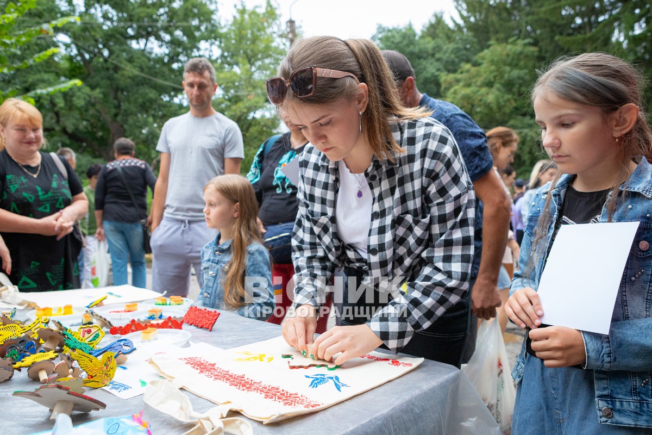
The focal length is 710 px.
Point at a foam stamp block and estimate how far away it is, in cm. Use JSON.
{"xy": [306, 360], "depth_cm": 115.7}
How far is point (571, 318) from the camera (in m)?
1.07
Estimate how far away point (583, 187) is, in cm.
119.0
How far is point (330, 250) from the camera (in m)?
1.36
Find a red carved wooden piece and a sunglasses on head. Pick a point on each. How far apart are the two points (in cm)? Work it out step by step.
Red carved wooden piece: at (147, 324), depth ~ 138.5 cm
Sunglasses on head: at (300, 82), depth ~ 118.3 cm
Offset in the image plane ~ 53.2 cm
Depth offset = 138.5 - 118.3 = 20.2 cm
Straight-line distance = sqrt(offset in the image plane**2 + depth offset**2) = sqrt(53.2**2 + 20.2**2) = 56.9 cm
